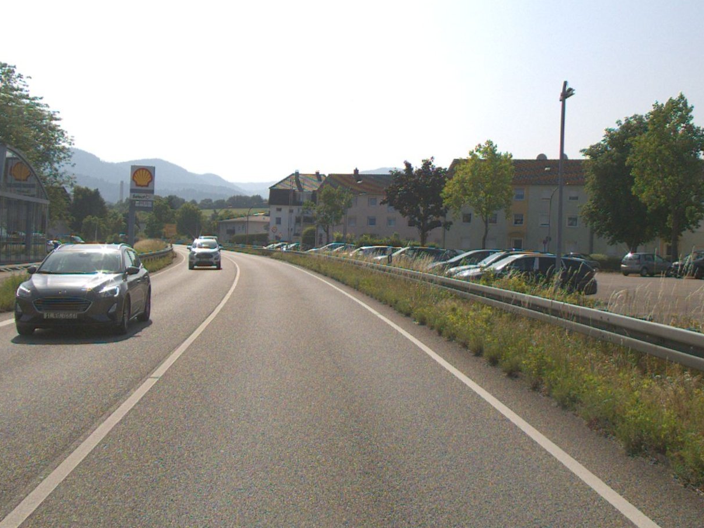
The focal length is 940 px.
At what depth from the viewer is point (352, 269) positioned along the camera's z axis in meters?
37.8

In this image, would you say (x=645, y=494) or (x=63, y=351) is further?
(x=63, y=351)

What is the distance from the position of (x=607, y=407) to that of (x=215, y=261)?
46041 millimetres

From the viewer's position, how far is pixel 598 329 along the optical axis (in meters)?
10.4

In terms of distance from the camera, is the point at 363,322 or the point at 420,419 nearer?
the point at 420,419

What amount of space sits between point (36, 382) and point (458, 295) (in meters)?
10.3

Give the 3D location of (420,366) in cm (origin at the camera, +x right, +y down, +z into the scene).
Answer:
(88, 126, 1223)

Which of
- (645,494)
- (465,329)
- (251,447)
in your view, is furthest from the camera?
(465,329)

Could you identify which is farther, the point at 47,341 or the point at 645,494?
the point at 47,341

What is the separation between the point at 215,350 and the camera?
13.7m

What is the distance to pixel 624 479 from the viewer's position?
637cm

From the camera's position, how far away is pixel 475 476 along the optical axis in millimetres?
6463

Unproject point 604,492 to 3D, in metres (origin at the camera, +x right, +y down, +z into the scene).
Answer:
(1.60, 1.38, 6.07)

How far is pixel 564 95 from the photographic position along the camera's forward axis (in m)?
24.4

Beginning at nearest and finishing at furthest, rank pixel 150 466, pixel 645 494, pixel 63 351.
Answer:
pixel 645 494 < pixel 150 466 < pixel 63 351

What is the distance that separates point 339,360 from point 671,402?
5.86 m

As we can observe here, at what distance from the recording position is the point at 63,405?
9121 millimetres

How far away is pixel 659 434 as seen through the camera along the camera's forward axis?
6.97 m

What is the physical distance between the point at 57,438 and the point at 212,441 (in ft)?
4.10

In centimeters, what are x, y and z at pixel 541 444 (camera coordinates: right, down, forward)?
(148, 135, 750)

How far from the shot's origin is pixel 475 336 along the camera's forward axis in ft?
45.2

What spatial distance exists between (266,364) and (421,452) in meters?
5.39

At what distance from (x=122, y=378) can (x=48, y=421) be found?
257cm
